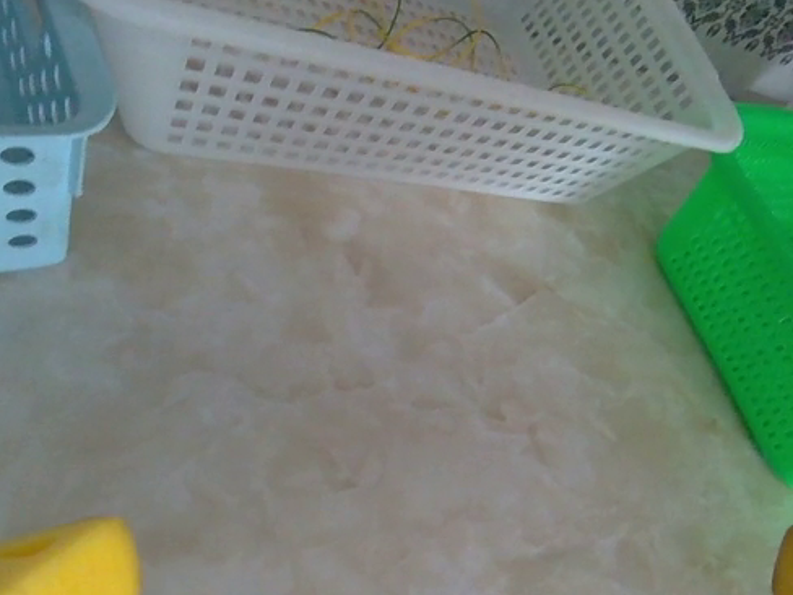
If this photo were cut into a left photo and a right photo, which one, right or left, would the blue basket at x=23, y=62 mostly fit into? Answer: left
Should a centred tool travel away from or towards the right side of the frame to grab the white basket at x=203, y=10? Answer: away from
